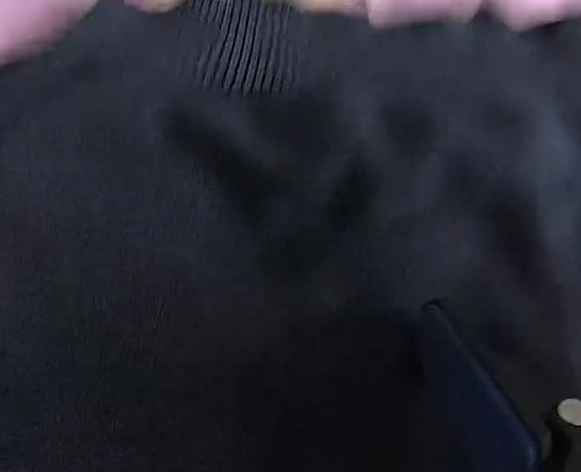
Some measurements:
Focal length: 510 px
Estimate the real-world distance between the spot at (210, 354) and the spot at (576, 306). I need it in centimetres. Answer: Roughly 11.9cm.
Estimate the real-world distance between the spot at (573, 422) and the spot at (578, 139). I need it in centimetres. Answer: Roughly 16.3cm.
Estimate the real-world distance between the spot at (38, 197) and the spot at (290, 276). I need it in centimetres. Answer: Roughly 7.7cm.
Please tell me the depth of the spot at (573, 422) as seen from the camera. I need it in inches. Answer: Roughly 2.8in.
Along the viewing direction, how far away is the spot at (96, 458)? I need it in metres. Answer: Roughly 0.107m.
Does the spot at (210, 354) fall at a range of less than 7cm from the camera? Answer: No.
